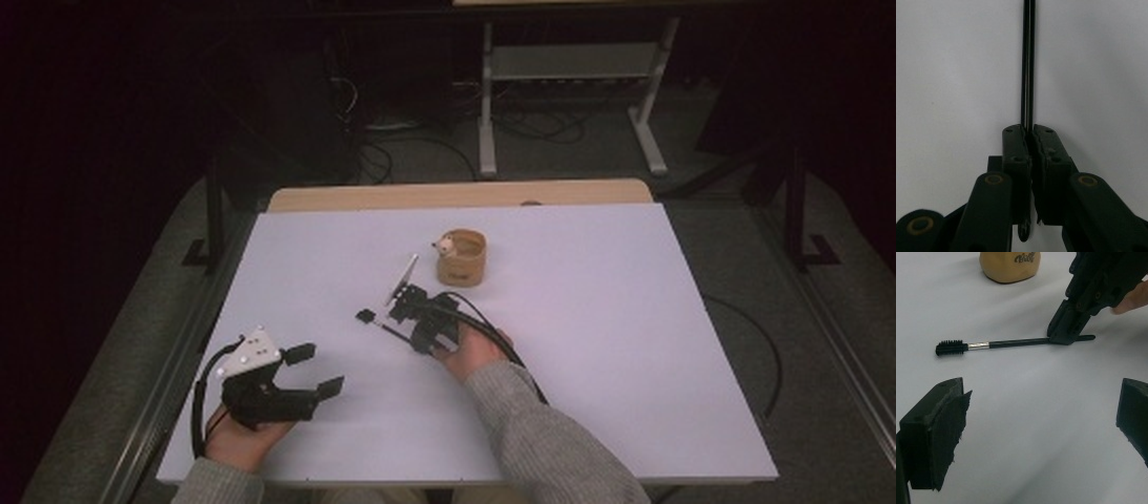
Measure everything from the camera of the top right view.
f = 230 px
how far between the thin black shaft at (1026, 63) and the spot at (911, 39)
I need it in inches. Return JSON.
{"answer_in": 2.3}

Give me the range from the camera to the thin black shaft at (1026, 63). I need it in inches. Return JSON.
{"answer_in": 4.3}

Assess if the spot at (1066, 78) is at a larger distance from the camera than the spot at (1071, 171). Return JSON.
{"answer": true}

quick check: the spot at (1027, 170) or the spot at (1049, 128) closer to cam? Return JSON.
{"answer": "spot at (1027, 170)"}

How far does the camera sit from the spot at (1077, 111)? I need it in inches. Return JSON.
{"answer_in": 4.3}

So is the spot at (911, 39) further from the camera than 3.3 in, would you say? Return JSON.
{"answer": true}

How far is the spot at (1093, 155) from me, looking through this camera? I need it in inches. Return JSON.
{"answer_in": 4.3}

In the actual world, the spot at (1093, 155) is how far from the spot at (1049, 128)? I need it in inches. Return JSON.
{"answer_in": 0.9}

